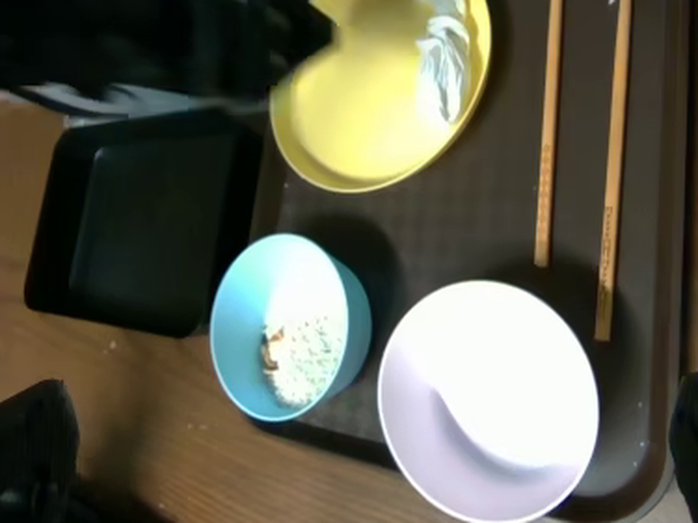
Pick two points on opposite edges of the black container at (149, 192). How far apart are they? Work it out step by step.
Physical span ≈ 19.8 cm
Edge pixels: (124, 327), (165, 115)
Apparent span = √((165 − 124)² + (327 − 115)²) = 216 px
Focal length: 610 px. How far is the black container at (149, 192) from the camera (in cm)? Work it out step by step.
Distance = focal length × physical span / apparent span = 610 × 19.8 / 216 = 55.9 cm
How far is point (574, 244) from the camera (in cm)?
34.0
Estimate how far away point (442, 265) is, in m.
0.384
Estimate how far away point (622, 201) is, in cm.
32.9
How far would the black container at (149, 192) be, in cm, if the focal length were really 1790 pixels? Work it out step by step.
Distance = focal length × physical span / apparent span = 1790 × 19.8 / 216 = 164.1 cm
